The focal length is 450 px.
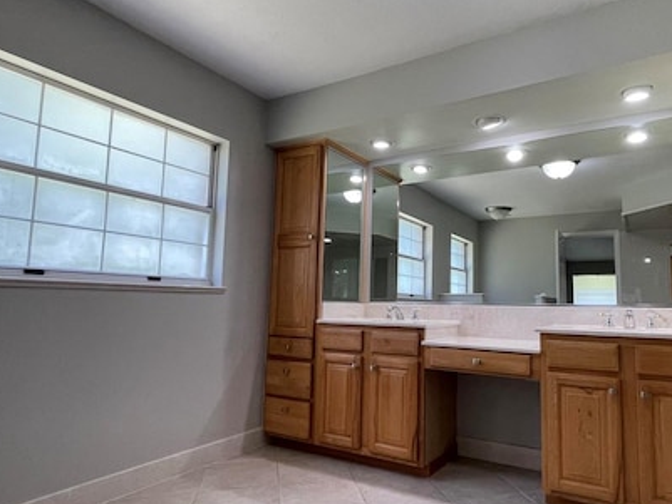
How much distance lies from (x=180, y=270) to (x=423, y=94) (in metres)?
1.88

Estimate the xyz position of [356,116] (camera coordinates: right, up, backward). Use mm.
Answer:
(150, 882, -2954)

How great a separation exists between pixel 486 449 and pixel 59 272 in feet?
8.76

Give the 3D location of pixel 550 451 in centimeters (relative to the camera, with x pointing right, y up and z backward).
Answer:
(107, -99, -211)

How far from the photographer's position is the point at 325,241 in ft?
11.2

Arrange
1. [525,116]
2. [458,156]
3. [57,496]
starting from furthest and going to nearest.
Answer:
[458,156] → [525,116] → [57,496]

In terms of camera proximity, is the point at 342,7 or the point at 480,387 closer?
the point at 342,7

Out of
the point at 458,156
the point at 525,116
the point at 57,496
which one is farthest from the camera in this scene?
the point at 458,156

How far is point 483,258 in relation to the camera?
305 centimetres

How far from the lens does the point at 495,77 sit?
2.39 meters

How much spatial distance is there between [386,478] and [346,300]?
1.36 metres

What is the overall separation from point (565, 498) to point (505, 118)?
7.03 feet

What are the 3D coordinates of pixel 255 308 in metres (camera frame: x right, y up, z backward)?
(-0.55, -0.41, -3.33)

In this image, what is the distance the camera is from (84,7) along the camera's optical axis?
248 cm

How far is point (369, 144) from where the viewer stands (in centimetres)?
334

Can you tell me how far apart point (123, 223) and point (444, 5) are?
82.8 inches

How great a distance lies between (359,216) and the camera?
3.65 metres

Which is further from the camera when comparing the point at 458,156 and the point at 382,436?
the point at 458,156

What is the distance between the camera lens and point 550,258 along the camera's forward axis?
281cm

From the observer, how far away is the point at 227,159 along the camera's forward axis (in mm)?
3190

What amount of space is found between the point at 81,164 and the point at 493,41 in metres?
2.31

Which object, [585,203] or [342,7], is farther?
[585,203]

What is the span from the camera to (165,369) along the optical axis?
2.74 meters
